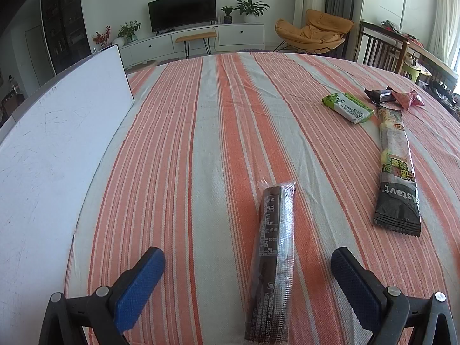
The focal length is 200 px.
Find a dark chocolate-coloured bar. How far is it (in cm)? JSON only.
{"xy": [272, 260], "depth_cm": 9.7}
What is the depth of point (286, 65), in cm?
31.9
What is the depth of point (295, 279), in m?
0.106
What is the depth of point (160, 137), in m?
0.185
